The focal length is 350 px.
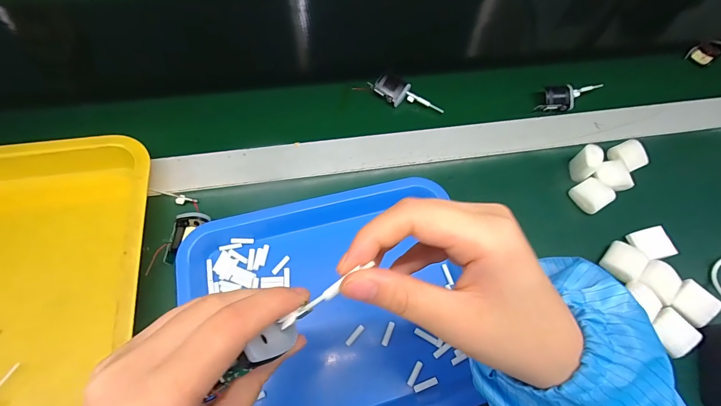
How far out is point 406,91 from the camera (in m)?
0.478

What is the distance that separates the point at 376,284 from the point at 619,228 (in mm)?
388

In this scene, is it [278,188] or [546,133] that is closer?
[278,188]

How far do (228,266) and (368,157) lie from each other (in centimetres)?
20.1

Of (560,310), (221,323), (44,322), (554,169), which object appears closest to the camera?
(221,323)

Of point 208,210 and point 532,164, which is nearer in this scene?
point 208,210

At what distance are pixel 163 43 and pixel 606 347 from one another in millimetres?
764

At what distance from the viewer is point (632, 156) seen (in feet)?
1.416

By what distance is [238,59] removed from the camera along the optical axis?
703 millimetres

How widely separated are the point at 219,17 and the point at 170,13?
0.268 ft

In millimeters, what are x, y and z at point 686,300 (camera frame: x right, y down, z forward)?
(334, 100, 358)

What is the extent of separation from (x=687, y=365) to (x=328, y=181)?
0.413 meters

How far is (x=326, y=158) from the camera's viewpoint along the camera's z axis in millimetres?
421

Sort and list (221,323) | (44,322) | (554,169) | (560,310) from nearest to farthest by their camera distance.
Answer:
(221,323), (560,310), (44,322), (554,169)

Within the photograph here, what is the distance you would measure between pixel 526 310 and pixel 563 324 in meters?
0.034

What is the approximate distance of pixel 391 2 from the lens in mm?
763

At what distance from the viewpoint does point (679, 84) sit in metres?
0.604

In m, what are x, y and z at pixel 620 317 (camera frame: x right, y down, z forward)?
(0.128, 0.057, 0.173)

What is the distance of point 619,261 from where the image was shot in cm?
37.1

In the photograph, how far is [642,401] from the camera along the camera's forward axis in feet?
0.571

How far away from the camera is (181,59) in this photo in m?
0.666

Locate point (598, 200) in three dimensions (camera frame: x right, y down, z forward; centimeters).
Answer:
(27.2, -0.3, 40.1)

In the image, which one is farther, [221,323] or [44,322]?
[44,322]
